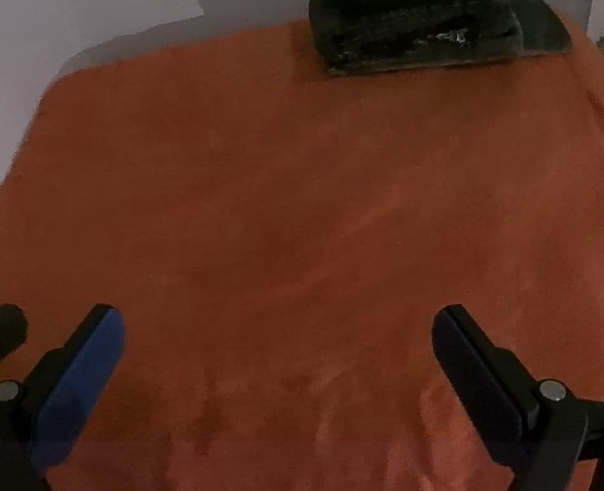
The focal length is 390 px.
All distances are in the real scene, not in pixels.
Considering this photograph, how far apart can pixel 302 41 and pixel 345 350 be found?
661 mm

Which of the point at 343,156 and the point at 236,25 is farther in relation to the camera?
the point at 236,25

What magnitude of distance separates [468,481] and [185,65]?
3.125 ft

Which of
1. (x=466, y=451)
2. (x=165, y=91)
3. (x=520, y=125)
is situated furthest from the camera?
(x=165, y=91)

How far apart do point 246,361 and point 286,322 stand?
71mm

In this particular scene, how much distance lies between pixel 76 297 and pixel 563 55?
1.022 metres

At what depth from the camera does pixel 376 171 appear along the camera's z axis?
56.2cm

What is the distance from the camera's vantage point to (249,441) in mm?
412

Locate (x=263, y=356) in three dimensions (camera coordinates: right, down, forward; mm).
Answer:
(-45, 137, 461)

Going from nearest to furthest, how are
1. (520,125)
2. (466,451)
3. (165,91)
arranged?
(466,451), (520,125), (165,91)

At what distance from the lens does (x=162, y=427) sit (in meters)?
0.434

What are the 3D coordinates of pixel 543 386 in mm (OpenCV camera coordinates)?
(57, 35, 75)

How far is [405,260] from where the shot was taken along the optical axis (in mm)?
485

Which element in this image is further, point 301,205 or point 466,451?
point 301,205

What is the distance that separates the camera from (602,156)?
18.82 inches

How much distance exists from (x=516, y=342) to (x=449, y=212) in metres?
0.200

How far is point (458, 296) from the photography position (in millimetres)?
446

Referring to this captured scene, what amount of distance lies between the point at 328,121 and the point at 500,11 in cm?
36.9

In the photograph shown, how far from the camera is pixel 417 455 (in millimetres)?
368

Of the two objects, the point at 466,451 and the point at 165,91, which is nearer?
the point at 466,451

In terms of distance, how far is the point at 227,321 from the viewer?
19.45 inches

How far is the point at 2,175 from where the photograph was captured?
79.7cm

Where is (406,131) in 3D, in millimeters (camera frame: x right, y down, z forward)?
(170, -180, 587)
